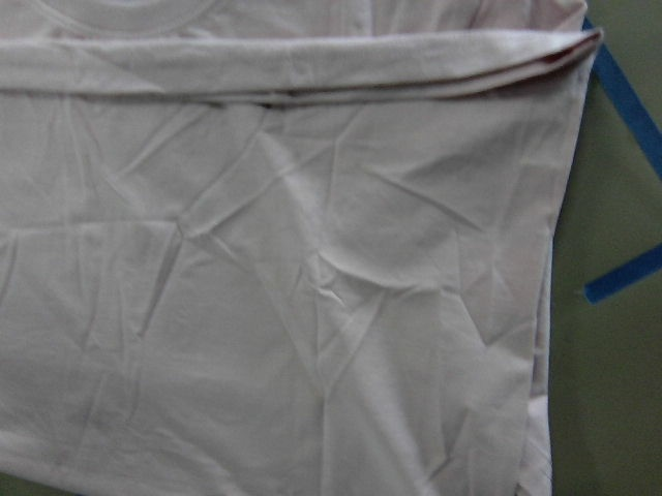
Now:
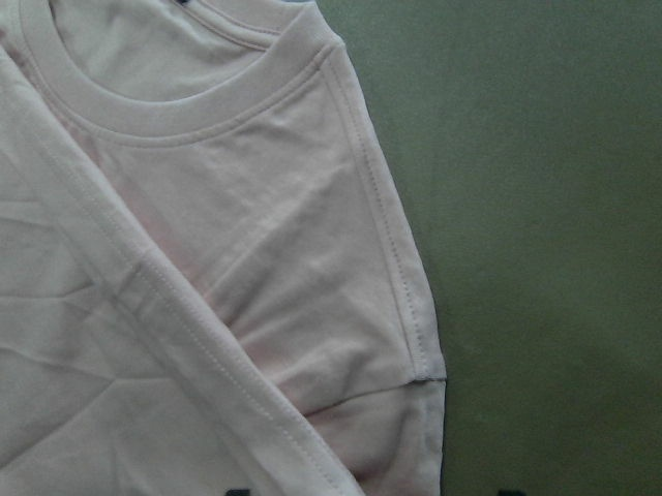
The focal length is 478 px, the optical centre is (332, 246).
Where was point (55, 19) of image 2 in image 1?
out of view
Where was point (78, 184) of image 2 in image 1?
out of view
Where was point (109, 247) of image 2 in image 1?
out of view
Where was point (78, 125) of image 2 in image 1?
out of view
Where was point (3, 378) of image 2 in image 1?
out of view
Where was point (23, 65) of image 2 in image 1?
out of view
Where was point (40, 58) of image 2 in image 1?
out of view
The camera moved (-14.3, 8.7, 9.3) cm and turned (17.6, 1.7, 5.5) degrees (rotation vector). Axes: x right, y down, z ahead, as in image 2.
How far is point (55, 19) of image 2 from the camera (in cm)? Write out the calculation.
In image 1: out of view, so can't triangulate
Estimated depth ~ 22.9 cm
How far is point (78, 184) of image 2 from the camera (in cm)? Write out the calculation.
In image 1: out of view, so can't triangulate
Estimated depth ~ 20.4 cm
